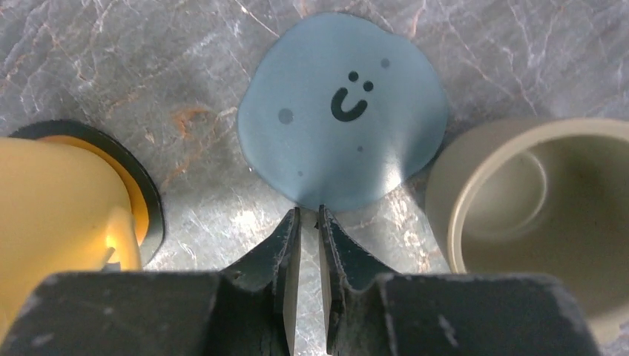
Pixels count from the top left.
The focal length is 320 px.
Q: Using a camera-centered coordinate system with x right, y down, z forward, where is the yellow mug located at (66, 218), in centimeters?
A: [-9.0, 1.4, 11.5]
